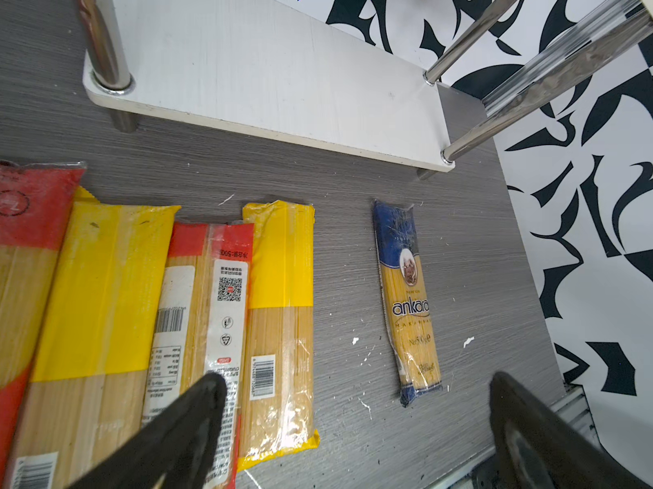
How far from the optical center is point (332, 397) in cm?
34.5

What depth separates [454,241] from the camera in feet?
1.708

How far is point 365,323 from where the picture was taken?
0.389m

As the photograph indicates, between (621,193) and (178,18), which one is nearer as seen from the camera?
(178,18)

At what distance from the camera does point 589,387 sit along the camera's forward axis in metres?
0.571

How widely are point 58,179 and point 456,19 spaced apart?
2.303 ft

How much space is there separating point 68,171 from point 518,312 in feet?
2.413

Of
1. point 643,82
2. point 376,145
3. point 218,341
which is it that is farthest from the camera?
point 643,82

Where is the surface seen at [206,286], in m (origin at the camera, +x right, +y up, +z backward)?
(-0.119, -0.039, -0.287)

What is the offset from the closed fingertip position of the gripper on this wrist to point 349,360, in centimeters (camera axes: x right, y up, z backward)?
(2.4, -9.6, -27.0)

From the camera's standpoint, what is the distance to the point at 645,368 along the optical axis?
0.490 m

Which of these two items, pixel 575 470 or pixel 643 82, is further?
pixel 643 82

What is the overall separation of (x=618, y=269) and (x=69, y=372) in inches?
34.12

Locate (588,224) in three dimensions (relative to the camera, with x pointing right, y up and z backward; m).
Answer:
(0.596, 0.042, -0.565)

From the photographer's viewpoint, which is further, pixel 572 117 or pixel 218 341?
pixel 572 117

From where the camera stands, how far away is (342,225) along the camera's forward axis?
16.28 inches

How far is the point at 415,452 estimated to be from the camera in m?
0.374

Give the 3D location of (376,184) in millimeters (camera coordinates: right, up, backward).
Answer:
(88, 98, -466)

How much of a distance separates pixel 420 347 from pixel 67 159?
45.5 cm

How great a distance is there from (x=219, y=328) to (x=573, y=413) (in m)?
0.729

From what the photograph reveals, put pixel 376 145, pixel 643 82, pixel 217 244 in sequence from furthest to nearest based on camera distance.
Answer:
pixel 643 82 → pixel 376 145 → pixel 217 244

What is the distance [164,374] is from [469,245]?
529mm

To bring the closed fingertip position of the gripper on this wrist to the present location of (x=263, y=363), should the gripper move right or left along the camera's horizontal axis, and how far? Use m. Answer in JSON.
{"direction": "left", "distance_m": 0.073}

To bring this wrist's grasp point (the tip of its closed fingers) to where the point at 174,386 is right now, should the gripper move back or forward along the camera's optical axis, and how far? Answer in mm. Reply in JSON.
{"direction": "forward", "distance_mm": 157}

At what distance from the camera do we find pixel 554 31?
578mm

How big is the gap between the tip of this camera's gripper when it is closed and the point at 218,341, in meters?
0.217

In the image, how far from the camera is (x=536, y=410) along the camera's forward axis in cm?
6.5
